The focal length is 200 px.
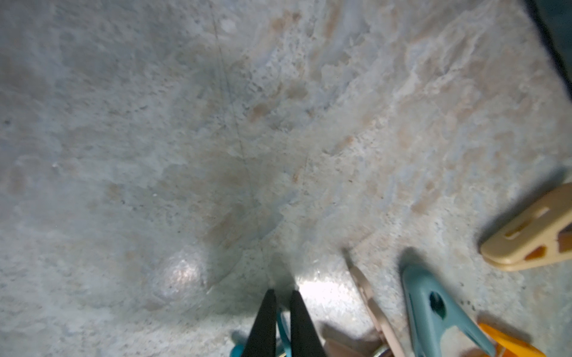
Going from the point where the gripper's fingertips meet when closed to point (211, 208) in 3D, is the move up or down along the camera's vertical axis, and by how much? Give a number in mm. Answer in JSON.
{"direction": "up", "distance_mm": 40}

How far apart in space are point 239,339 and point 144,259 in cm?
5.6

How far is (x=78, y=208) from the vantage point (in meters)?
0.078

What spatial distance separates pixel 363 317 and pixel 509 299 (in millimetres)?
89

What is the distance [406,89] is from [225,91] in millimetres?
77

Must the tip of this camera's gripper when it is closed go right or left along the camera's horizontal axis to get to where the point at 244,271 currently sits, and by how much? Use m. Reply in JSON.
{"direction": "left", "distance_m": 0.017}

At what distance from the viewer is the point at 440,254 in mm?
103

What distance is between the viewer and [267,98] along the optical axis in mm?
81

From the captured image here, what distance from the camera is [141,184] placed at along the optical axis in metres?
0.080

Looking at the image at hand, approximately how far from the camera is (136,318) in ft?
0.289

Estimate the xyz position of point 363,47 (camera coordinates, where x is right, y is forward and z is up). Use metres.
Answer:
(0.034, 0.082, 0.052)

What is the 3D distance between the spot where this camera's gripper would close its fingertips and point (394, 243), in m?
0.060

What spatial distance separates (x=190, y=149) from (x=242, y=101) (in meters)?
0.028

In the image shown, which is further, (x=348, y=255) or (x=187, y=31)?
(x=348, y=255)

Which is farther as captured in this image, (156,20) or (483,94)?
(483,94)

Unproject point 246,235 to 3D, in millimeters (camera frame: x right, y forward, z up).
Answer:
(-16, 89, -22)

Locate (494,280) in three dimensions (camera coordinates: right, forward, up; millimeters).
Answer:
(118, 111, -52)

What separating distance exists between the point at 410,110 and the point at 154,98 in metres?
0.106

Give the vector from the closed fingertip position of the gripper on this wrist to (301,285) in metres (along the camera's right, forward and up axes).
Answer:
(0.009, 0.001, 0.004)

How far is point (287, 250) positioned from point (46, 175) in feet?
0.322

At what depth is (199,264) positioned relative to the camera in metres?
0.088

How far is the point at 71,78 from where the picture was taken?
7.1 centimetres

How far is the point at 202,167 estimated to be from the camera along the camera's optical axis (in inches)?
3.22

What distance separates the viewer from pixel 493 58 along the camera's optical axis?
90 mm
